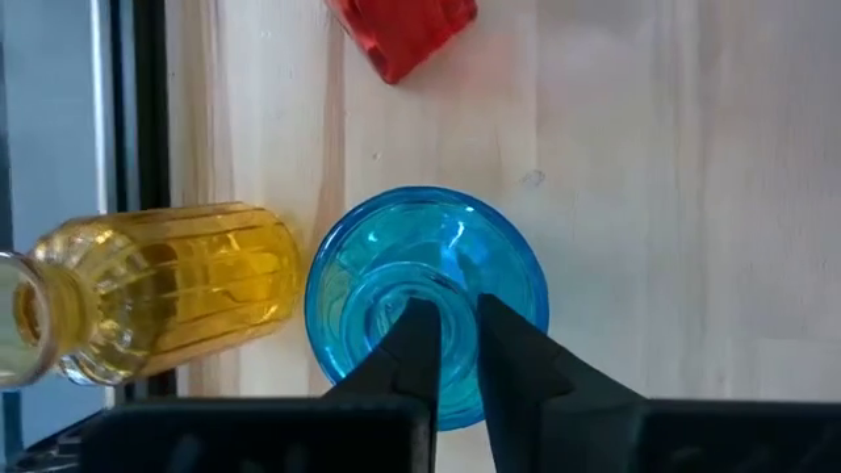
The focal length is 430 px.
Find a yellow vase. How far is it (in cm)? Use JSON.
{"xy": [147, 288], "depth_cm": 13.2}
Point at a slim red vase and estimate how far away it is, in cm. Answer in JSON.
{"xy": [398, 28], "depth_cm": 16.3}
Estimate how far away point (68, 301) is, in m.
0.114
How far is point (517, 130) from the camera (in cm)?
18.3
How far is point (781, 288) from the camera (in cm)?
17.0
